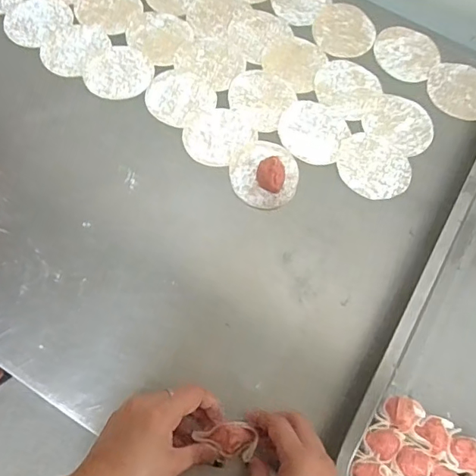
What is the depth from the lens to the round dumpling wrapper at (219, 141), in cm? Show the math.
Edges: (192, 159), (240, 114)
True span parallel to the image plane ~ 7.4 cm
Span in the image = sqrt((240 - 192)**2 + (159 - 114)**2) = 66 px
Focal length ~ 490 px
Distance from the camera = focal length * true span / span in the image = 490 * 7.4 / 66 = 54.9 cm
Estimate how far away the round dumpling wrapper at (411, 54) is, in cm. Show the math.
Edges: (373, 55), (440, 55)
True span parallel to the image plane ~ 8.2 cm
Span in the image = 440 - 373 = 67 px
Distance from the camera = focal length * true span / span in the image = 490 * 8.2 / 67 = 60.0 cm
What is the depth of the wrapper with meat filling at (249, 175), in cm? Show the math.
Edges: (229, 175), (299, 175)
True span parallel to the image plane ~ 7.5 cm
Span in the image = 299 - 229 = 70 px
Distance from the camera = focal length * true span / span in the image = 490 * 7.5 / 70 = 52.5 cm
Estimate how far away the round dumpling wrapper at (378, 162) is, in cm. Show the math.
Edges: (336, 166), (410, 166)
True span parallel to the image plane ~ 8.3 cm
Span in the image = 410 - 336 = 74 px
Distance from the camera = focal length * true span / span in the image = 490 * 8.3 / 74 = 55.0 cm
